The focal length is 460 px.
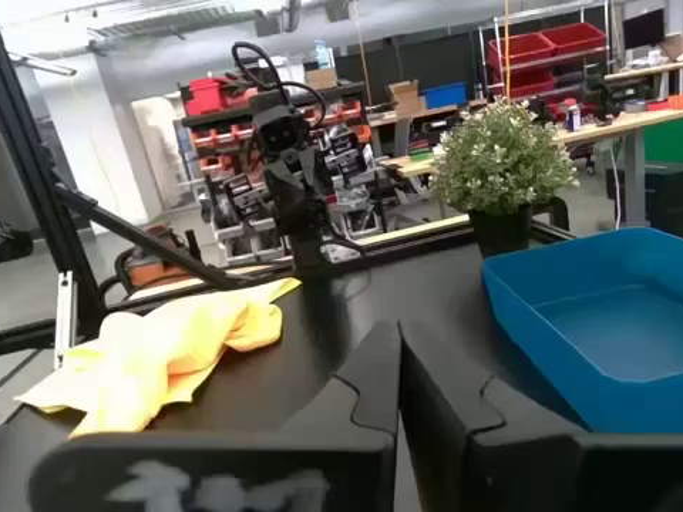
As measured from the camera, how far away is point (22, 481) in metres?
0.40

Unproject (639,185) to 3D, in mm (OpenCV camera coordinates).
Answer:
(1772, -419, 2678)

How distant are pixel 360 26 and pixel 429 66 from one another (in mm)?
750

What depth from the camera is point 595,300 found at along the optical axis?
0.49 m

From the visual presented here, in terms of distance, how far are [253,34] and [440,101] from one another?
6.588 feet

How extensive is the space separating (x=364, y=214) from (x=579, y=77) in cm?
331.5

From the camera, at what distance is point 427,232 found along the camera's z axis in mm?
819

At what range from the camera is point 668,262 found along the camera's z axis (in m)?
0.45

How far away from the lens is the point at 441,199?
2.053 feet

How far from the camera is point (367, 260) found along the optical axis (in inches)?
29.97

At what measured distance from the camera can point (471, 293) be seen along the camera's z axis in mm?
577

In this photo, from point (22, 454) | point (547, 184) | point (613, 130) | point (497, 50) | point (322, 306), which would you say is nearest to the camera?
point (22, 454)

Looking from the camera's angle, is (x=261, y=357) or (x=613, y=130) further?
(x=613, y=130)

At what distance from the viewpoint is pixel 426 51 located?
4.39 meters

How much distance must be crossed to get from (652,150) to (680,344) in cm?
295.3

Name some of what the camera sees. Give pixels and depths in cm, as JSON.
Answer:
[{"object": "tray", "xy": [633, 334], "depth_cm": 41.4}, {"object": "plant", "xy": [503, 162], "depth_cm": 54.7}]

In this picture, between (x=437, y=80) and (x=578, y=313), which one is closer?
(x=578, y=313)

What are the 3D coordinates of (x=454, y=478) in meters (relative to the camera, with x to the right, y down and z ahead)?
(0.016, 0.031, 0.063)
